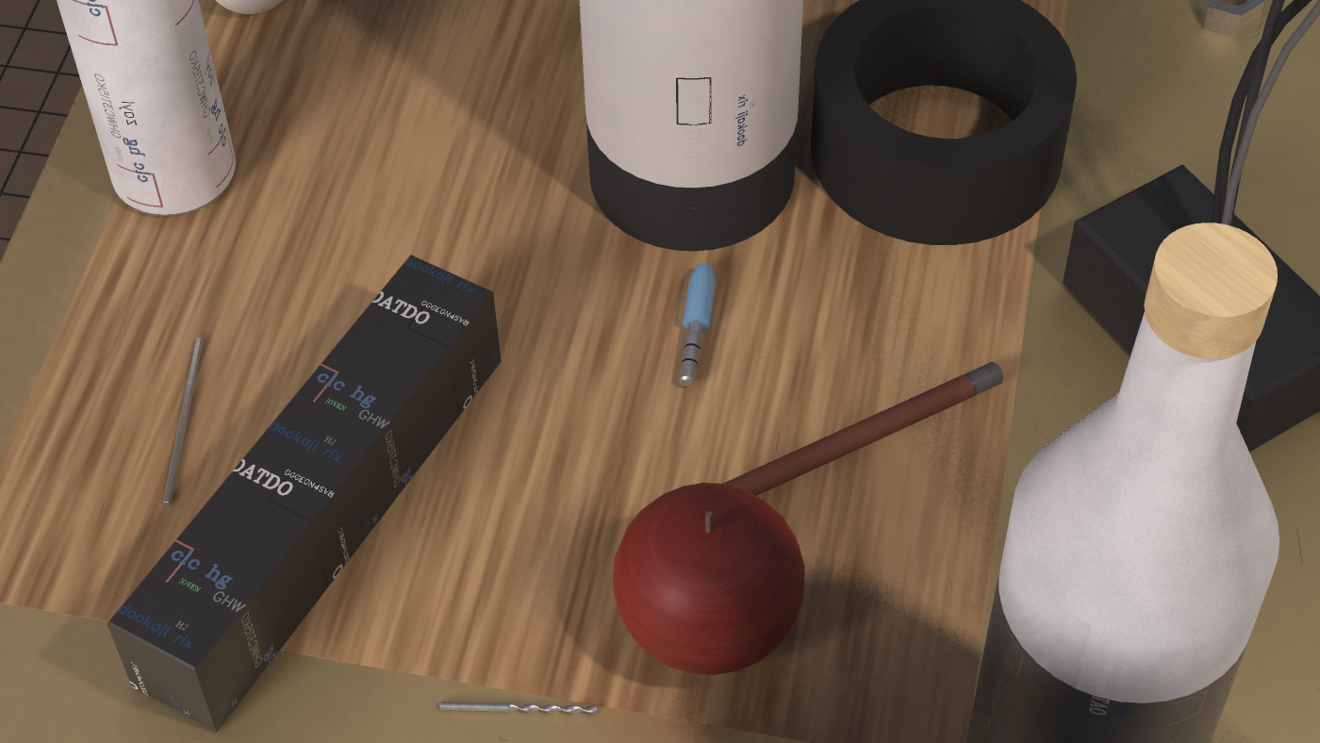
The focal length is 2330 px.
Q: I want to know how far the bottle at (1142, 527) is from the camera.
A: Roughly 24.7 in.
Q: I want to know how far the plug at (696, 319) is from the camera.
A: Roughly 37.0 in.
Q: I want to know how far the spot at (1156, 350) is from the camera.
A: Roughly 23.2 in.
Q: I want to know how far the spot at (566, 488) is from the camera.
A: Roughly 35.5 in.
